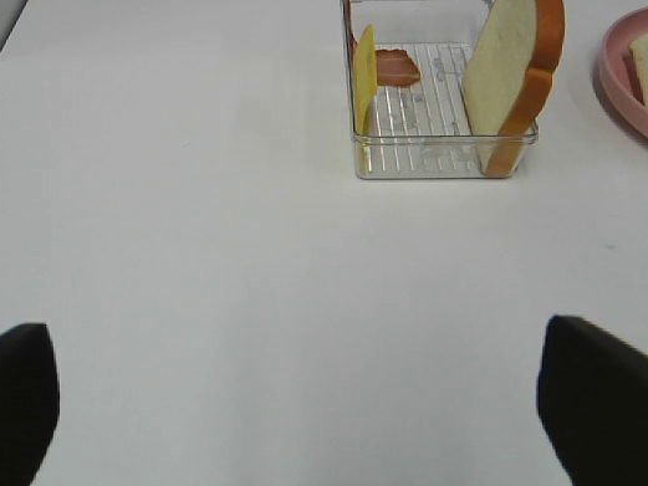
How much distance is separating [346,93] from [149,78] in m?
0.177

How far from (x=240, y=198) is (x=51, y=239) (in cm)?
13.7

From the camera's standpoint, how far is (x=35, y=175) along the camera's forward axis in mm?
466

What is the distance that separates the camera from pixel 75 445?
13.70 inches

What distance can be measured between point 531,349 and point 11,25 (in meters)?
0.560

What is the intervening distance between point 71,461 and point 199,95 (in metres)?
0.313

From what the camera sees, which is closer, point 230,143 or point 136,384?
point 136,384

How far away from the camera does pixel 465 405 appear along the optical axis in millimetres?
372

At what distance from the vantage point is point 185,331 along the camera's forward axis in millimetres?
392

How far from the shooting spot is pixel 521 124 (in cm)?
43.8

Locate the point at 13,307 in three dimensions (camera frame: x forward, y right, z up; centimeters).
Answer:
(39.7, -20.2, -4.2)

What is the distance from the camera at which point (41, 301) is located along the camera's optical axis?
0.401m

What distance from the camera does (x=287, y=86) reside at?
539mm

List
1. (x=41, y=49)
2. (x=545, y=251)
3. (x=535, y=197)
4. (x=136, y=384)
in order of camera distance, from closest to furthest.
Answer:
(x=136, y=384)
(x=545, y=251)
(x=535, y=197)
(x=41, y=49)

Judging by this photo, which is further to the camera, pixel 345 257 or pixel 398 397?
pixel 345 257

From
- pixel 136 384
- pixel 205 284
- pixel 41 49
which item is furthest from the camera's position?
pixel 41 49

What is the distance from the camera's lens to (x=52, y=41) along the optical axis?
56.7 cm

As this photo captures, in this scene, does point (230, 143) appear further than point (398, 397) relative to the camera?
Yes

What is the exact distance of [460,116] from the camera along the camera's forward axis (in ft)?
1.714

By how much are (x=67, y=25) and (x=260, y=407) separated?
0.433 metres

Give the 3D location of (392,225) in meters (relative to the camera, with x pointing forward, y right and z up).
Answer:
(0.451, 0.050, 0.013)

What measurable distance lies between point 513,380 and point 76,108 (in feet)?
1.317

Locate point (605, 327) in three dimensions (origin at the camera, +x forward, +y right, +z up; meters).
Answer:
(0.408, 0.179, -0.053)
